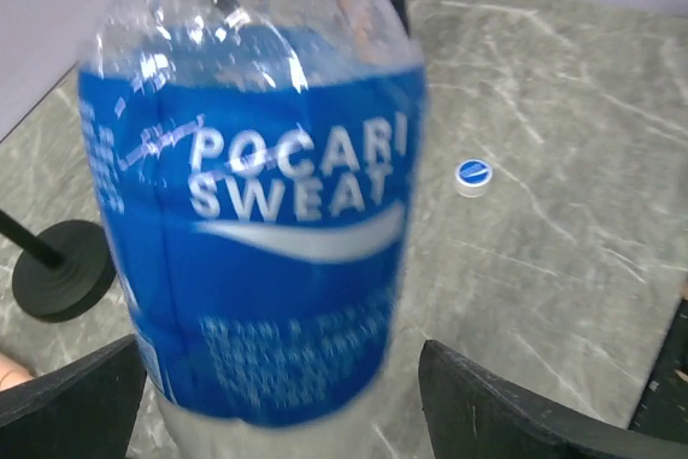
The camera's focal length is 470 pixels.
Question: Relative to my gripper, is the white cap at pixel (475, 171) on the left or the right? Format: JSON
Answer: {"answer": "right"}

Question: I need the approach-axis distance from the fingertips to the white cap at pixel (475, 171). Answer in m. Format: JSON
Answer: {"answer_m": 0.262}

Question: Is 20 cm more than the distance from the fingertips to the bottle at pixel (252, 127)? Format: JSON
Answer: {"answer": true}

